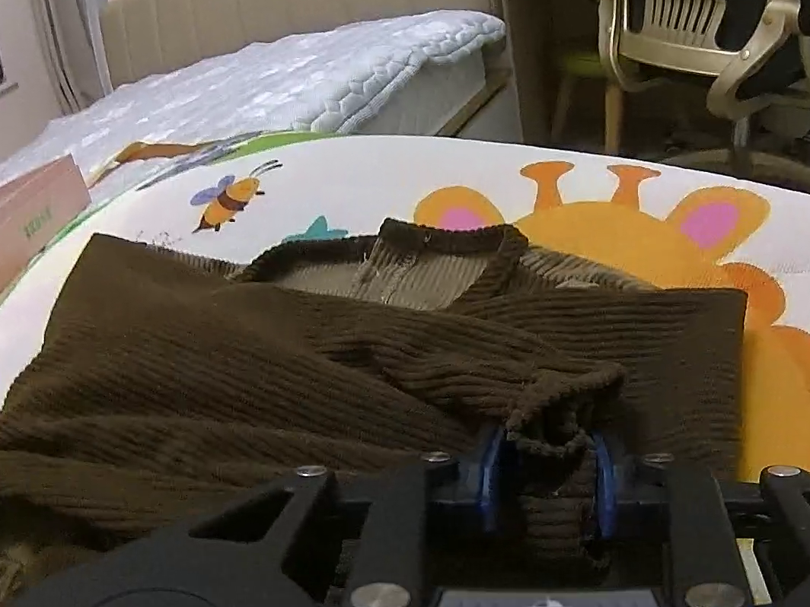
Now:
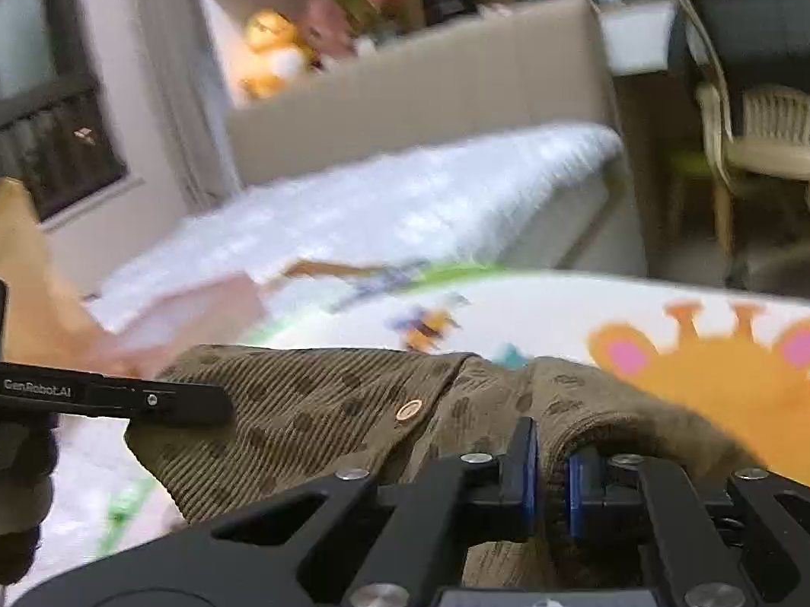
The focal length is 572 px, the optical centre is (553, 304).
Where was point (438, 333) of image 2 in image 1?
[240, 204]
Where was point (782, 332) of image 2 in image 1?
[681, 201]
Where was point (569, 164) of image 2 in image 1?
[441, 41]
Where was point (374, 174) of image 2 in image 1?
[239, 61]
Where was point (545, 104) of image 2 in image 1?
out of view
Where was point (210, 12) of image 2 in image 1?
out of view
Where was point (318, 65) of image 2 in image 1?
out of view
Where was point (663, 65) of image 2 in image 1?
out of view
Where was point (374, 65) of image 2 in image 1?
out of view
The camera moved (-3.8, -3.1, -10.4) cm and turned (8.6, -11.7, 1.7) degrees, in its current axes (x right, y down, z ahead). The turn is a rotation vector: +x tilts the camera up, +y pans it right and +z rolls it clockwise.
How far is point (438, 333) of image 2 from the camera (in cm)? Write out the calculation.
Same point in image 1: (240, 204)
Lens distortion: too large to triangulate
Depth by eye ~ 48.2 cm
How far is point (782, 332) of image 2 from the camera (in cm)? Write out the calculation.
Same point in image 1: (681, 201)
Lens distortion: too large to triangulate
Depth by eye ~ 36.3 cm
